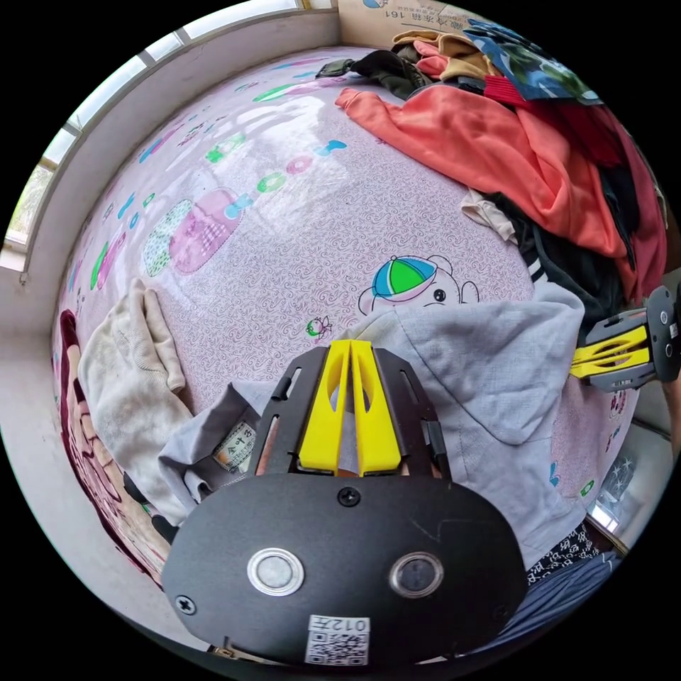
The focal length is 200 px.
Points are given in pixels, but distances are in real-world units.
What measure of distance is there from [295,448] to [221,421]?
11.9cm

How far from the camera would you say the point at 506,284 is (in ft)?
0.53

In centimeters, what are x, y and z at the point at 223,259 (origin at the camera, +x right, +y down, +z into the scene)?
(-13.2, -9.6, 18.7)

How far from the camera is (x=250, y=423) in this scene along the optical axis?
6.27 inches

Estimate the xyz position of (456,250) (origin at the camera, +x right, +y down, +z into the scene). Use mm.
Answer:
(114, -96, 167)

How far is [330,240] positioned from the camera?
17.7 centimetres

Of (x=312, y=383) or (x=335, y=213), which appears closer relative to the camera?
(x=312, y=383)

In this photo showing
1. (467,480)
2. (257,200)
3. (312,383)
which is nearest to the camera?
(312,383)

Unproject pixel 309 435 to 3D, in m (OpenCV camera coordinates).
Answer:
(-0.012, 0.033, 0.069)

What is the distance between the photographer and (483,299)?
163mm

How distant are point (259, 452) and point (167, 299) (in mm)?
250

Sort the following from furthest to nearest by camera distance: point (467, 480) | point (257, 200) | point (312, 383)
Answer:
point (257, 200) → point (467, 480) → point (312, 383)

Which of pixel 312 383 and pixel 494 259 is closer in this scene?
pixel 312 383

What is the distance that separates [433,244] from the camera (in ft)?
0.56

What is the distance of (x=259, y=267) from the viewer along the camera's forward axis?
182mm

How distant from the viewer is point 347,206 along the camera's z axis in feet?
0.58

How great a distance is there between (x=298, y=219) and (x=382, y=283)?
0.369 ft

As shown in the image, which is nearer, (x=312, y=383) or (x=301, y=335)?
(x=312, y=383)

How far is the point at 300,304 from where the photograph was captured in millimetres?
176

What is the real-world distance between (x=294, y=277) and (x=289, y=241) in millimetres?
42

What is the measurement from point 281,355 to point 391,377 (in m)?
0.11

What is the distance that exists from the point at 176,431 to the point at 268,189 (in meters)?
0.28

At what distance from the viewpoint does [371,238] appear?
174 mm
